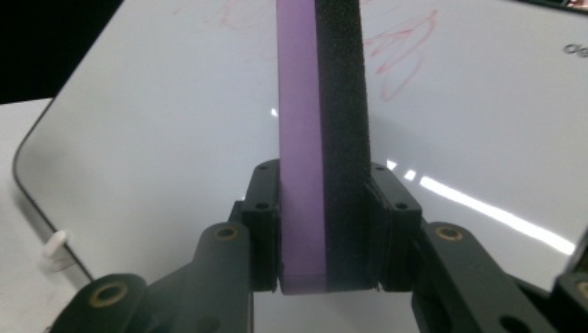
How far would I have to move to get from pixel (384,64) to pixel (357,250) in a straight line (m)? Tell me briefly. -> The distance separating pixel (384,64) and pixel (357,250) is roughly 0.139 meters.
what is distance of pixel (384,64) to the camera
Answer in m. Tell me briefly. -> Measured from the camera, pixel (384,64) is 0.186 meters away.
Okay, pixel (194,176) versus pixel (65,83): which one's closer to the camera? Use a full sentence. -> Measured from the camera, the closer of pixel (194,176) and pixel (65,83) is pixel (194,176).
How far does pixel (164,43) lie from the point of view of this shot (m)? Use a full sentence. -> The distance from the camera to pixel (164,43) comes out to 0.259 meters.
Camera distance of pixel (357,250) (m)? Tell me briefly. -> The z-distance from the camera to pixel (357,250) is 0.085 meters.
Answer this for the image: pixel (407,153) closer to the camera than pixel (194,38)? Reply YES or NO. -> YES
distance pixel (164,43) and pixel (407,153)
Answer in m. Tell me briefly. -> The 3D distance between pixel (164,43) and pixel (407,153) comes to 0.220 meters.
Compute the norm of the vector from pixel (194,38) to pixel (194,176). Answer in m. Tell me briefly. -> Pixel (194,38) and pixel (194,176) are 0.120 meters apart.
